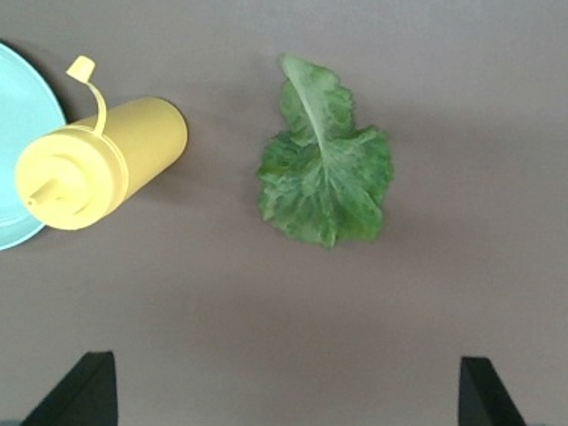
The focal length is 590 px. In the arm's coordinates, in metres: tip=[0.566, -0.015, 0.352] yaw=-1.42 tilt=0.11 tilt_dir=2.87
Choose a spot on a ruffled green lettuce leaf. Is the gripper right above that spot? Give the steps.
Ruffled green lettuce leaf: pixel (327, 162)
Going straight down, the gripper lands at: (332, 144)
Error right in the image ≈ -0.004 m
Error up in the image ≈ -0.016 m
Image right, in the arm's axes = (cos(yaw), sin(yaw)) = (cos(-1.42), sin(-1.42)) = (0.150, -0.989)
Image up, in the arm's axes = (-sin(yaw), cos(yaw)) = (0.989, 0.150)
Move = error right × image right + error up × image up = -0.004 × (0.150, -0.989) + (-0.016) × (0.989, 0.150) = (-0.016, 0.002) m
Target = tip + move = (0.566, -0.015) + (-0.016, 0.002) = (0.550, -0.013) m
Length of the move = √((-0.016)² + 0.002²) = 0.016 m
Lined up (within 0.02 m)? 0.016 < 0.02, so yes
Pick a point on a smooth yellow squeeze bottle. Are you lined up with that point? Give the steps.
Smooth yellow squeeze bottle: pixel (101, 162)
Going straight down, the gripper lands at: (332, 144)
Error right in the image ≈ -0.135 m
Error up in the image ≈ 0.017 m (measured parallel to the ground, though from here the point appears below the landing spot)
Image right, in the arm's axes = (cos(yaw), sin(yaw)) = (cos(-1.42), sin(-1.42)) = (0.150, -0.989)
Image up, in the arm's axes = (-sin(yaw), cos(yaw)) = (0.989, 0.150)
Move = error right × image right + error up × image up = -0.135 × (0.150, -0.989) + 0.017 × (0.989, 0.150) = (-0.003, 0.136) m
Target = tip + move = (0.566, -0.015) + (-0.003, 0.136) = (0.563, 0.121) m
Length of the move = √((-0.003)² + 0.136²) = 0.136 m
Lined up (within 0.02 m)? 0.136 ≥ 0.02, so no
